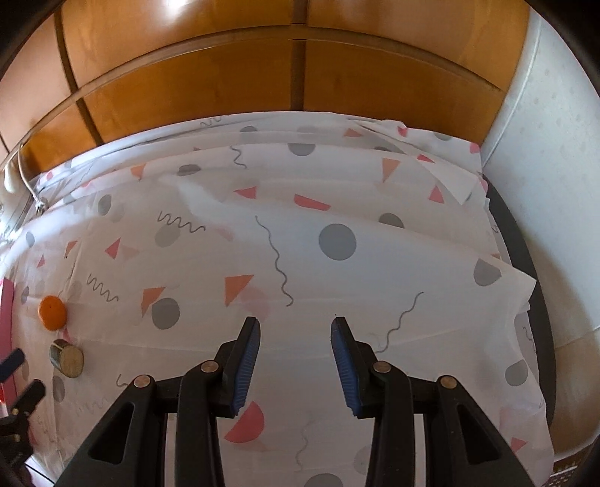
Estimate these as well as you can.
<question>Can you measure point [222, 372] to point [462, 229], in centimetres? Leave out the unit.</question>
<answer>28.8</answer>
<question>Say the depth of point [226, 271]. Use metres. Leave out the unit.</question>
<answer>0.197</answer>
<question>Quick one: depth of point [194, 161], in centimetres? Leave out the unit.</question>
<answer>23.3</answer>
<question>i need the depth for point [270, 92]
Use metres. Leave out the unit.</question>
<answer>0.269</answer>
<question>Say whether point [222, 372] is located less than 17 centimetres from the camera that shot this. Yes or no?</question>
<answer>yes</answer>
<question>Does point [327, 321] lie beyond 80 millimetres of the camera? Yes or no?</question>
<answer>yes</answer>
